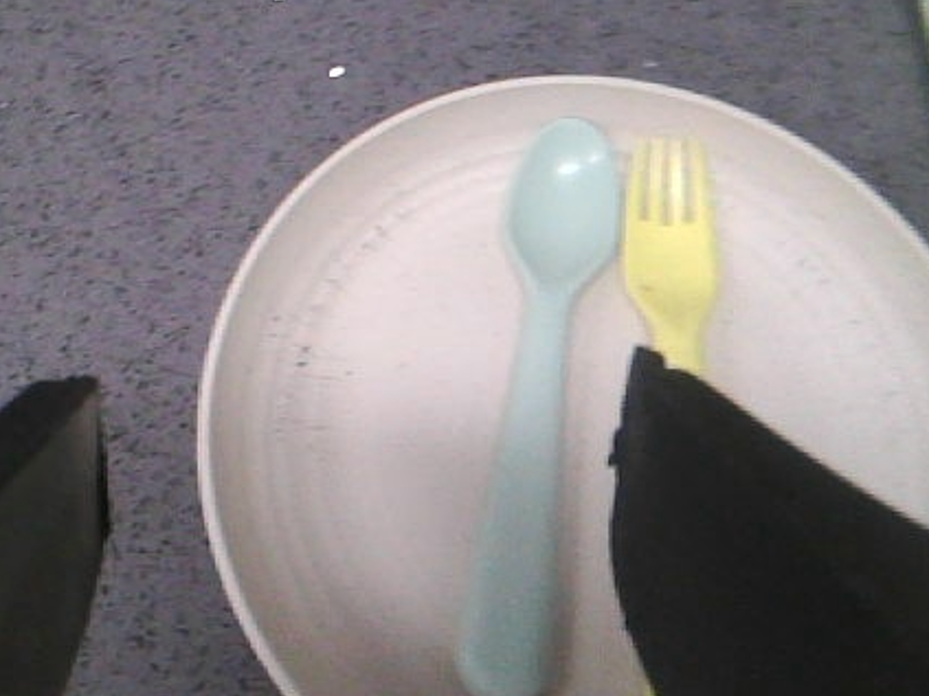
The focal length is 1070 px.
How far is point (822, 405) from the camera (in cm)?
29.1
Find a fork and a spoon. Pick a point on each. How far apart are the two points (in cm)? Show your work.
Fork: at (670, 240), depth: about 30.9 cm
Spoon: at (563, 207), depth: about 31.4 cm
Gap in the image plane: about 3.1 cm
Depth gap = 31.4 - 30.9 = 0.5 cm
Straight-line distance = sqrt(gap in the image plane^2 + depth gap^2) = sqrt(3.1^2 + 0.5^2) = 3.1 cm
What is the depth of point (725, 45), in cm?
34.9
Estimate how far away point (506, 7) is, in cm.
36.4
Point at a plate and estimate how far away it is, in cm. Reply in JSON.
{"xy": [354, 383], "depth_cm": 30.5}
